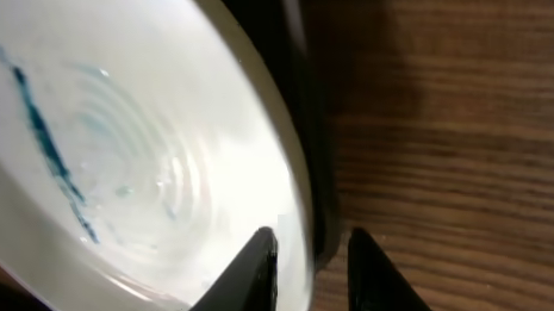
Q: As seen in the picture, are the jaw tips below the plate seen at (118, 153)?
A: yes
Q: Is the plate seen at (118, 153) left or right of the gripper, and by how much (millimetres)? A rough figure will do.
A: 69 to the left
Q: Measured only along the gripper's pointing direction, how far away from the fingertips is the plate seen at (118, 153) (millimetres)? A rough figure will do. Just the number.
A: 44
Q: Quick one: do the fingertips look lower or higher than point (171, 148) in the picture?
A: lower
